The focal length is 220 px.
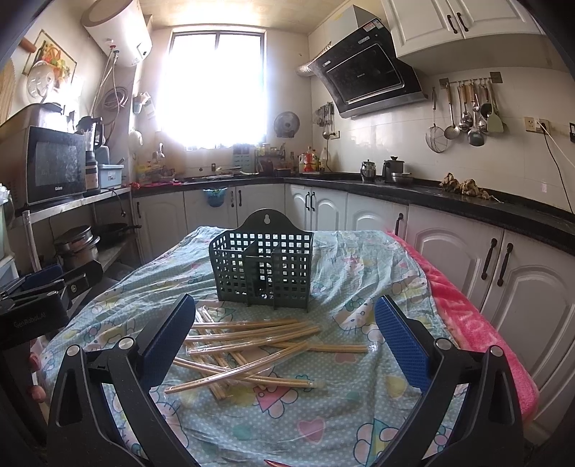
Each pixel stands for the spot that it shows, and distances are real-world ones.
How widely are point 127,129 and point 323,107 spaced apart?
6.310 feet

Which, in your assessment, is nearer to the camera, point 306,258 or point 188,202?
point 306,258

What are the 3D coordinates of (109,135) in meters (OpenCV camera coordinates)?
(-1.491, -0.850, 1.270)

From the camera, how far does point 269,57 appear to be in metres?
1.935

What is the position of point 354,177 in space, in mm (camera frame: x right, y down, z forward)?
(470, -397, 1412)

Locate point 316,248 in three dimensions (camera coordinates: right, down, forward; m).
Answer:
(0.087, 0.036, 0.628)

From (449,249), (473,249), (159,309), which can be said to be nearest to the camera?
(159,309)

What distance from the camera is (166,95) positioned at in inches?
67.78

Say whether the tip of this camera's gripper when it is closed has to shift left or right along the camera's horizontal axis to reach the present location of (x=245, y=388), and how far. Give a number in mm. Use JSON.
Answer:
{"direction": "left", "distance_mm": 48}

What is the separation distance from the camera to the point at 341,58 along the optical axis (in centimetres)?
117.2

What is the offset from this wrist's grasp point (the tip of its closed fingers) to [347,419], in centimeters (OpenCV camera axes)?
(6.4, 15.3, 3.4)

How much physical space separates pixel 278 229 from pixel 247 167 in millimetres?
1910

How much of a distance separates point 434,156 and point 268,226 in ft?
3.919

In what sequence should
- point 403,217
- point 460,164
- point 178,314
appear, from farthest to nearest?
point 460,164
point 403,217
point 178,314

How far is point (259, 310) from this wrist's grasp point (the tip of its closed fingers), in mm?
259

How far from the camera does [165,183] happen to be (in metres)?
1.518

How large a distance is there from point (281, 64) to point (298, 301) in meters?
2.663

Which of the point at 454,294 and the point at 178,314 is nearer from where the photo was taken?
the point at 178,314

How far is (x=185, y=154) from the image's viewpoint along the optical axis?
191.4cm

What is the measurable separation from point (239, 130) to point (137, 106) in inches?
43.97

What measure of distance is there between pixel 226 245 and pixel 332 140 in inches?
76.05

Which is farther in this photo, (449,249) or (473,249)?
(449,249)

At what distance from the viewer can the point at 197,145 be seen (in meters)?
1.980

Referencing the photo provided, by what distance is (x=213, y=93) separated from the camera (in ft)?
6.254

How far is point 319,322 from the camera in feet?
1.085

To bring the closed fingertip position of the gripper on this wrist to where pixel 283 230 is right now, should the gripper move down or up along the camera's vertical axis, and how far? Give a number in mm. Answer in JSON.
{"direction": "up", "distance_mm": 47}

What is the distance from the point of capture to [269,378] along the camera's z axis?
0.721ft
